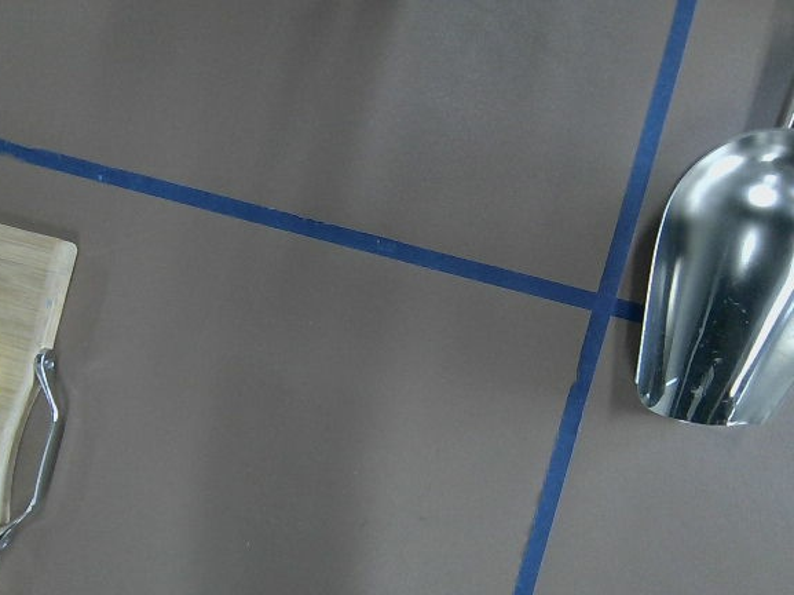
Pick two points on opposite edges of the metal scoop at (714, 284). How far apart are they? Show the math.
Actual size ≈ 13.6 cm
Opposite edges: (714, 150), (714, 424)
Size in the image = 424 − 150 = 274 px
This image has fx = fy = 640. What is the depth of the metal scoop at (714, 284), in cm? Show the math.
Distance = focal length × actual size ÷ size in the image = 640 × 13.6 ÷ 274 = 31.8 cm
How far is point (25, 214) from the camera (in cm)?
36.4
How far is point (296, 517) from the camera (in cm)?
35.4
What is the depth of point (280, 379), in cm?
35.5
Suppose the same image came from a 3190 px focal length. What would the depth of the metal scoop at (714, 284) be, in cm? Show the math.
Distance = focal length × actual size ÷ size in the image = 3190 × 13.6 ÷ 274 = 158.3 cm
